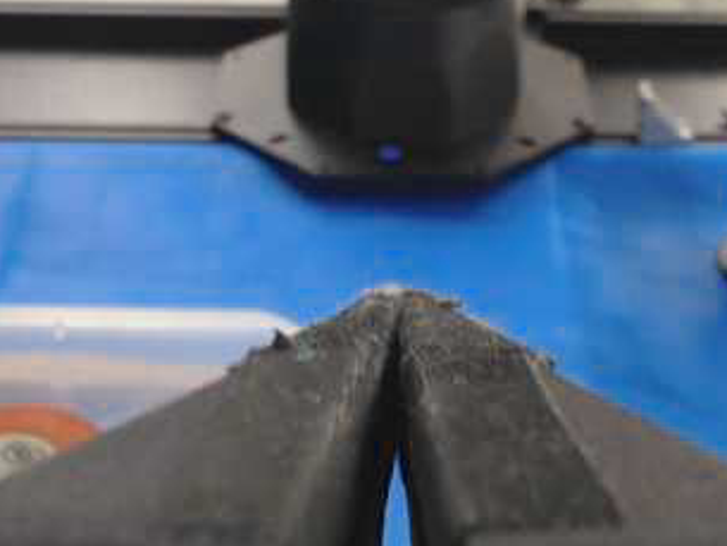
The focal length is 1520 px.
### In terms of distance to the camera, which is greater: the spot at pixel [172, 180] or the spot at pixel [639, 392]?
The spot at pixel [172, 180].

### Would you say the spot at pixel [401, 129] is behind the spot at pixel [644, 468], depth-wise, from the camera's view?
Yep.

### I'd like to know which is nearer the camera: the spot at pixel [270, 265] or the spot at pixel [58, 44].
The spot at pixel [270, 265].

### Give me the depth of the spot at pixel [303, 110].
About 79.8 centimetres.

